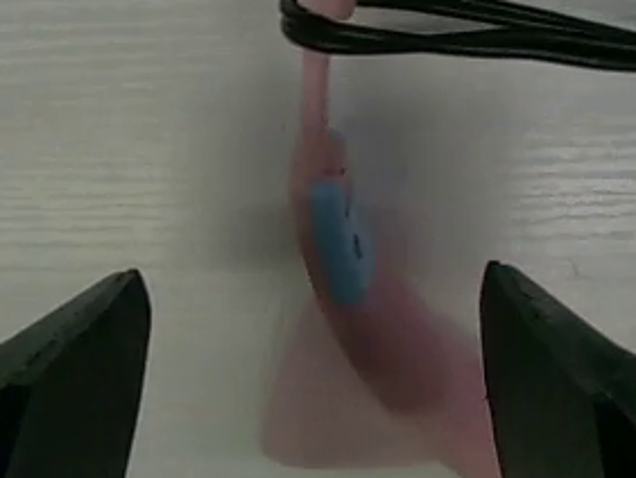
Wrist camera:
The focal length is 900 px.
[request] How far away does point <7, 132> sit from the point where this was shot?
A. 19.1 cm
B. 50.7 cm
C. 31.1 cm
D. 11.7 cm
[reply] A
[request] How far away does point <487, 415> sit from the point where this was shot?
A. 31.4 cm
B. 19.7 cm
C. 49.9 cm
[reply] B
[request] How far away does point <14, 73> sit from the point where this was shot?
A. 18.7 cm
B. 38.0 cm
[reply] A
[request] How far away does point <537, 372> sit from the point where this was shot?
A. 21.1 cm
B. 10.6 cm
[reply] B
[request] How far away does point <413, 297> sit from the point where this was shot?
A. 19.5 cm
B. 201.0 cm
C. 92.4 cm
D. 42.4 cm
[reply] A
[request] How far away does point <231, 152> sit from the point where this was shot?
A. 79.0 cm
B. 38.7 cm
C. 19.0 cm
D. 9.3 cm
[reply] C
